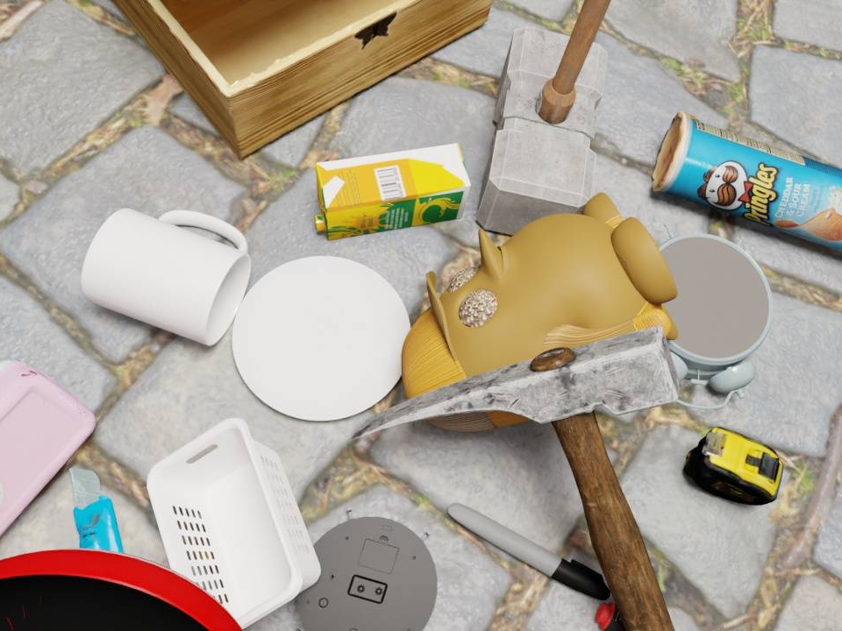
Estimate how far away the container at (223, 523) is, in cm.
53.5
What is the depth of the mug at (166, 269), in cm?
60.3
